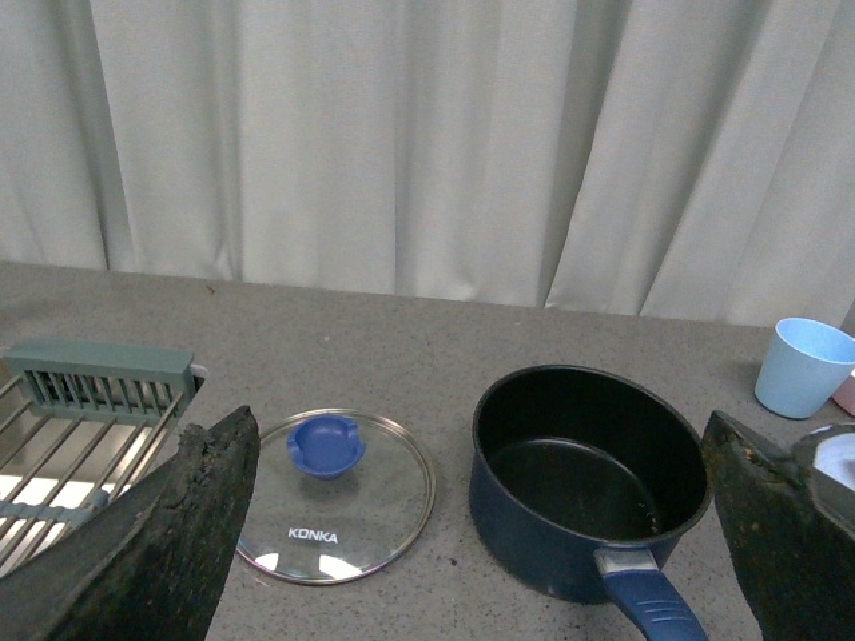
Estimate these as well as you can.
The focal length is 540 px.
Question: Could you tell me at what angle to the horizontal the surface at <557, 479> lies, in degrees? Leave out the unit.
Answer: 4

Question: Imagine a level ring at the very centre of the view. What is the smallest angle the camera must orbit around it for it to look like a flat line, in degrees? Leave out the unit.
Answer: 33

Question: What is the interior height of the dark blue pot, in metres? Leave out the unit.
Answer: 0.083

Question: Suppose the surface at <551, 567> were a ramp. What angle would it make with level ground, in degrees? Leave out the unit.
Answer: 83

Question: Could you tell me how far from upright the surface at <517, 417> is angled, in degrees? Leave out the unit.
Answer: 3

